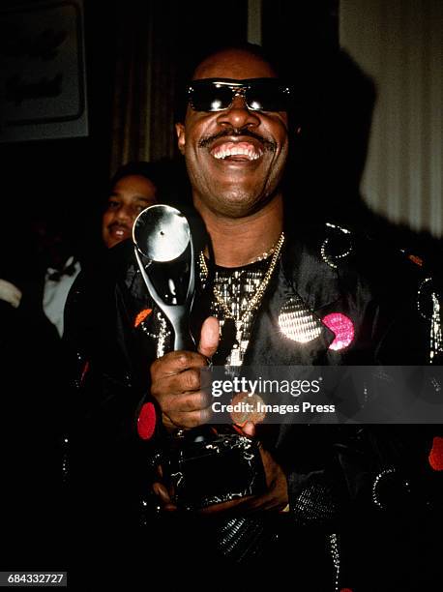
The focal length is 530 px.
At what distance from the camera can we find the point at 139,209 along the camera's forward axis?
2.63 m

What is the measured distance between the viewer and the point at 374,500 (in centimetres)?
113

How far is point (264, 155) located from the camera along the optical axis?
4.44ft

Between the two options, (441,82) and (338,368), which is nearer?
(338,368)

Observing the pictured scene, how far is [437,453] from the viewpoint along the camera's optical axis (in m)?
1.15

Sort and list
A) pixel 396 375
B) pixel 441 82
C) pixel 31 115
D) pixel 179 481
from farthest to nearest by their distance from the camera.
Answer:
1. pixel 31 115
2. pixel 441 82
3. pixel 396 375
4. pixel 179 481

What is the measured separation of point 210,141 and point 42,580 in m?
1.21

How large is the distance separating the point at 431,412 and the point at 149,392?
626 mm

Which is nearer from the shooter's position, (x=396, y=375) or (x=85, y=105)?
(x=396, y=375)

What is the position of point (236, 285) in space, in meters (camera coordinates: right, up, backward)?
(0.04, 0.03, -1.42)

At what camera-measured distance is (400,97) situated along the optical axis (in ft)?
10.6

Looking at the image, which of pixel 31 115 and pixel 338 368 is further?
pixel 31 115

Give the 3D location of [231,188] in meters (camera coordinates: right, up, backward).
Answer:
(0.03, 0.27, -1.34)

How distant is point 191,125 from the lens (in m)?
1.42

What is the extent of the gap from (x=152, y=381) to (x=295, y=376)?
0.40 metres

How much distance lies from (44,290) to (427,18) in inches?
108

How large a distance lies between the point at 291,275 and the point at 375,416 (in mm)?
410

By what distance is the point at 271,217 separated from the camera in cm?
146

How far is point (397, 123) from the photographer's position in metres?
3.24

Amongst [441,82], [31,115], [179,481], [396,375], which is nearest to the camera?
[179,481]

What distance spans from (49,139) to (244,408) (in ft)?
10.7

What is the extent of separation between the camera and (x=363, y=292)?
130 cm

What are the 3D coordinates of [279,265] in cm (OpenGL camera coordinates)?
(15, 8, -142)
